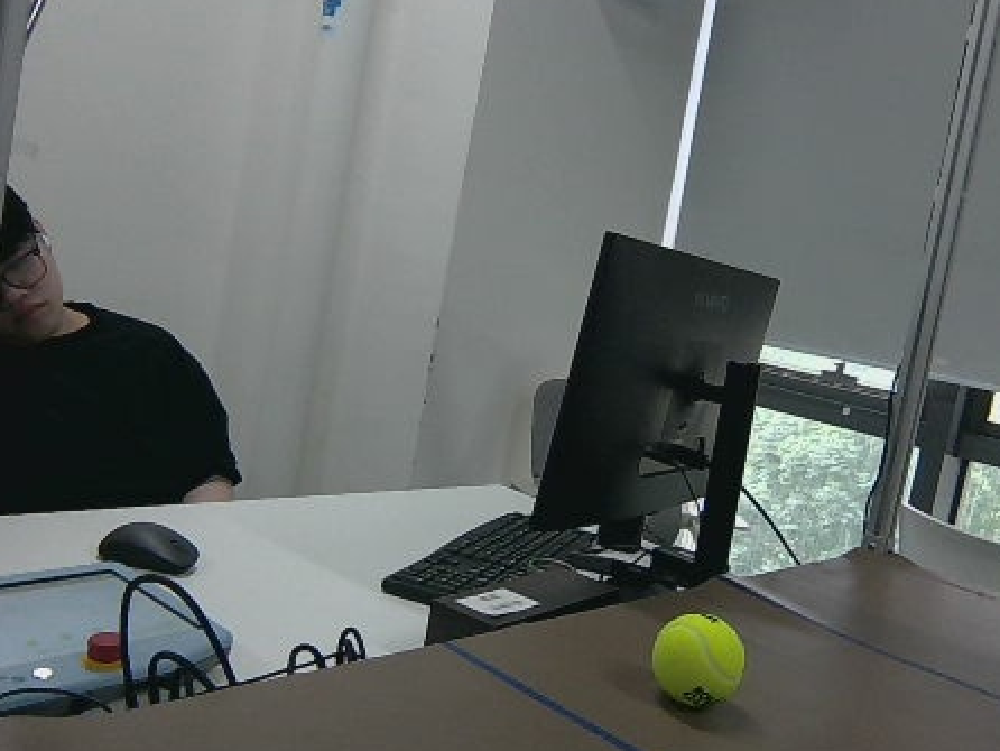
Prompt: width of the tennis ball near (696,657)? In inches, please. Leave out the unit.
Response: 2.6

